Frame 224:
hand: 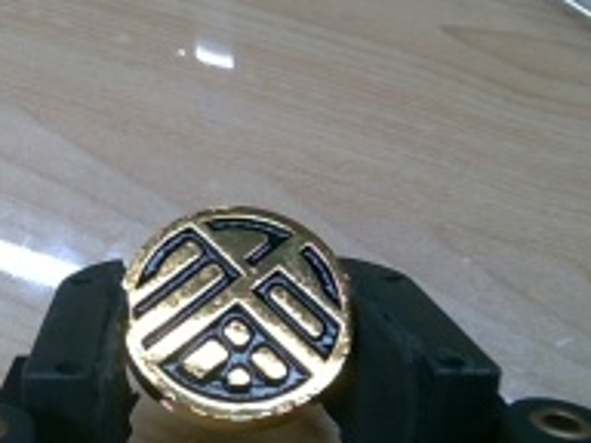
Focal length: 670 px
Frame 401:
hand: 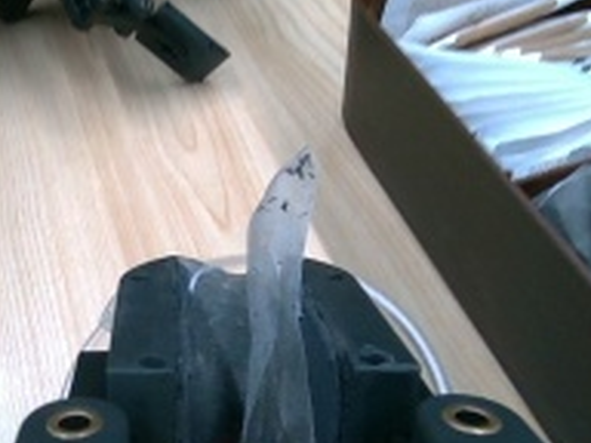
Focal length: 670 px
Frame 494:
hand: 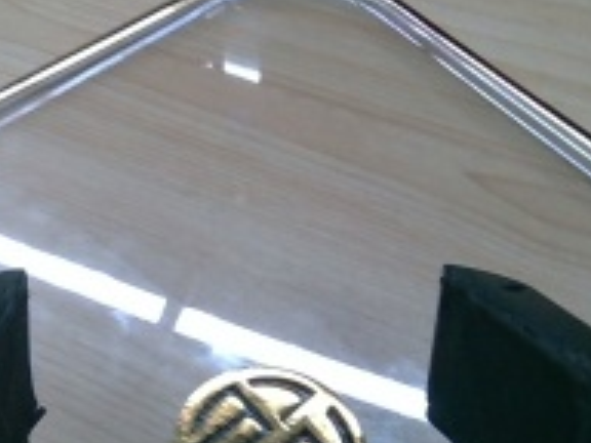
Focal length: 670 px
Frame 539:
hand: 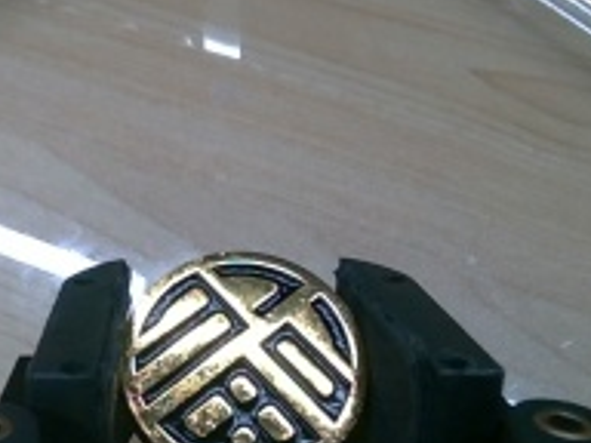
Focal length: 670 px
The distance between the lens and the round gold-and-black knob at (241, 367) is 3.3 inches.
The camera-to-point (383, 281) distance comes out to 3.8 inches.
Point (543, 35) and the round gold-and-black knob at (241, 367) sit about 5.2 inches from each other.
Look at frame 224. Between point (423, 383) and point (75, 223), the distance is 3.3 inches.
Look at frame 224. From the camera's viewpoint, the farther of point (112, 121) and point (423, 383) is point (112, 121).
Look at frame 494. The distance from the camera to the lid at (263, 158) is 7.2 inches.
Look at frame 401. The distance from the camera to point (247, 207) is 10.8 inches.
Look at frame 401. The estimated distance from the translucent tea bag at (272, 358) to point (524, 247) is 5.2 inches.
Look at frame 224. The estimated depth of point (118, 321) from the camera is 3.3 inches.
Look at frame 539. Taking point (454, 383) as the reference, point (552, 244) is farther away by 2.9 inches.
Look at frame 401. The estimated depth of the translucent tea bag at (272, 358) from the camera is 3.4 inches.
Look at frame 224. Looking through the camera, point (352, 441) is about 4.0 inches away.
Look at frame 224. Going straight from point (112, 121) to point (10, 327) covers 2.1 inches.
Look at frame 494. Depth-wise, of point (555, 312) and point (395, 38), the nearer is point (555, 312).
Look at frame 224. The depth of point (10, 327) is 4.7 inches.
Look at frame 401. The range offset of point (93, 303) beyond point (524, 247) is 1.7 inches.
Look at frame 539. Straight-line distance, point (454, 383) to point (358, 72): 4.2 inches.
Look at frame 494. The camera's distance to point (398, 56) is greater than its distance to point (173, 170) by 1.4 inches.
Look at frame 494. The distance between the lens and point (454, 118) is 7.9 inches.
